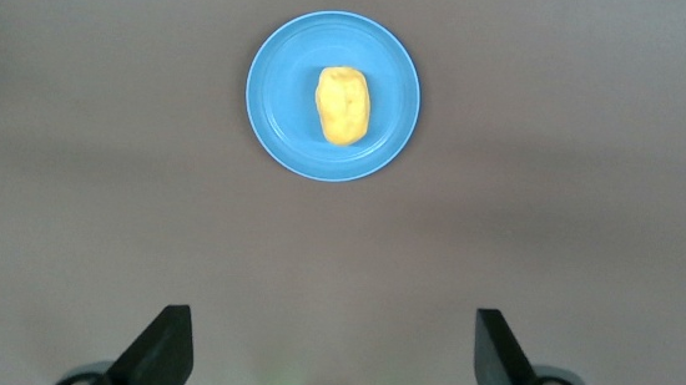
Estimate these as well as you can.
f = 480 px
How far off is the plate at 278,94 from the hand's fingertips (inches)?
17.1 inches
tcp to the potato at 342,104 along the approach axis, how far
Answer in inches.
14.9 inches
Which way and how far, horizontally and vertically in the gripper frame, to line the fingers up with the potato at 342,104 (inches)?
left by 0.6 inches; up by 2.4 inches
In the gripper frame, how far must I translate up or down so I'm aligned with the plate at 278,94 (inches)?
up by 2.8 inches
